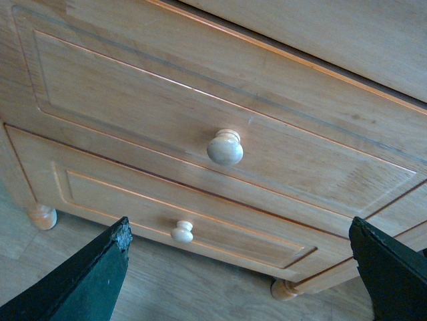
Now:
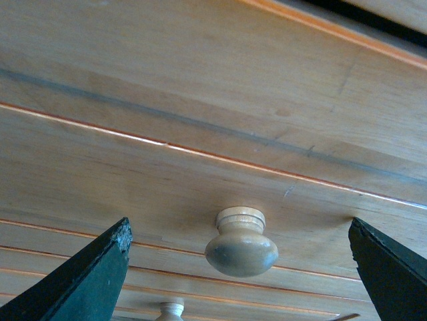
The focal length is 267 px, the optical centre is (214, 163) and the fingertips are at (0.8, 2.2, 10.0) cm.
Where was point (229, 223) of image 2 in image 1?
[220, 135]
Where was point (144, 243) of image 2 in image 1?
[174, 156]
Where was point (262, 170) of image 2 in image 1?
[236, 106]
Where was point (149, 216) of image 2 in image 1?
[180, 133]
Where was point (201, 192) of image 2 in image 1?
[207, 118]
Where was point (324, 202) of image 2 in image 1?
[269, 129]
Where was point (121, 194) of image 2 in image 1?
[168, 116]
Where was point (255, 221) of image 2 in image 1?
[234, 136]
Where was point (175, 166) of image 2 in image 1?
[196, 101]
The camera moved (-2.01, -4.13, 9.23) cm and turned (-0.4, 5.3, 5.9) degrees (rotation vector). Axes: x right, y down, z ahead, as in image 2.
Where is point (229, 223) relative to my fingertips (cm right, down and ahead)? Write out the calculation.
Match in image 1: (220, 135)
Lens distortion: small
Without the rotation = (220, 135) rotated by (0.4, -5.3, -5.9) degrees = (192, 134)
Parallax in y = 134 - 223 = -89 px
Pixels from centre = 134 - 163 = -29 px
Depth = (focal length * move down - pixels from centre * move ahead) / parallax = (267 * (-4.13) - (-29) * 9.23) / (-89) = (-1102.71 - (-267.67)) / (-89) = -835.04 / (-89) = 9.4 cm
Right of the camera = (x - centre x) * depth / focal length = (229 - 214) * 9.4 / 267 = 0.5 cm
Down from the camera = (y - centre y) * depth / focal length = (223 - 163) * 9.4 / 267 = 2.1 cm
Offset = (right, down, depth) - fingertips = (0.5, 2.1, 9.4) - (0.8, 2.2, 10.0) = (-0.3, -0.1, -0.6) cm
Between the fingers? yes
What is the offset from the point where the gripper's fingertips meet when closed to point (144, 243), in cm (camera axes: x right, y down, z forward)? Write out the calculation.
Match in image 1: (174, 156)
Lens distortion: small
Without the rotation = (174, 156) rotated by (0.4, -5.3, -5.9) degrees = (148, 160)
Parallax in y = 160 - 243 = -83 px
Pixels from centre = 160 - 163 = -3 px
Depth = (focal length * move down - pixels from centre * move ahead) / parallax = (267 * (-4.13) - (-3) * 9.23) / (-83) = (-1102.71 - (-27.69)) / (-83) = -1075.02 / (-83) = 13.0 cm
Right of the camera = (x - centre x) * depth / focal length = (144 - 214) * 13.0 / 267 = -3.4 cm
Down from the camera = (y - centre y) * depth / focal length = (243 - 163) * 13.0 / 267 = 3.9 cm
Offset = (right, down, depth) - fingertips = (-3.4, 3.9, 13.0) - (0.8, 2.2, 10.0) = (-4.2, 1.7, 3.0) cm
Between the fingers? no
